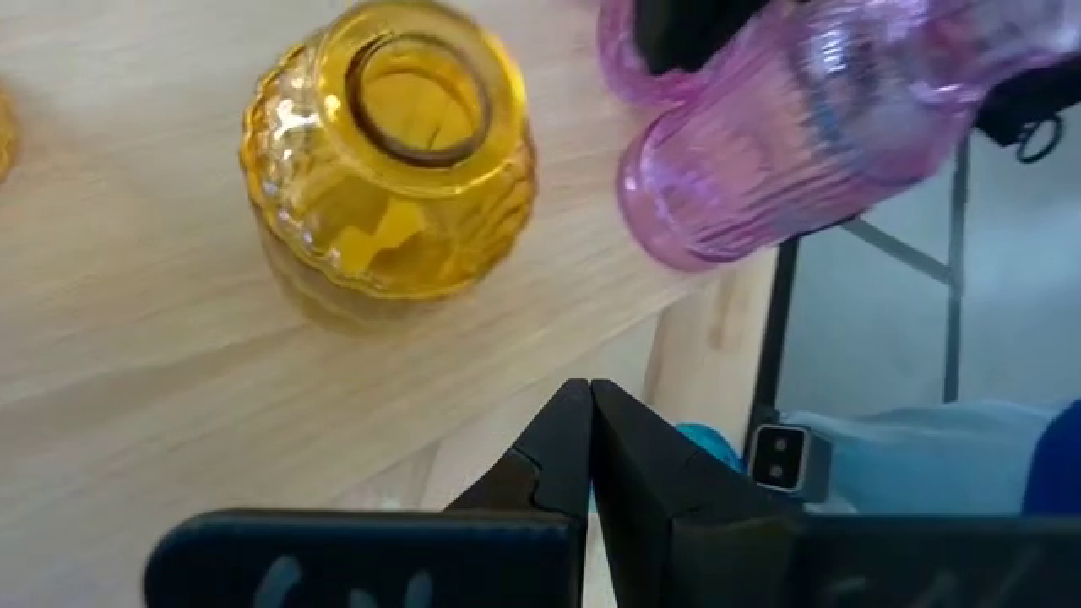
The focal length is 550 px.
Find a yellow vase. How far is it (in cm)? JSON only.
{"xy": [389, 154], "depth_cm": 8.9}
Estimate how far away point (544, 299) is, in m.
0.201
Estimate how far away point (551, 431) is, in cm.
7.9
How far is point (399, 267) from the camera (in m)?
0.105
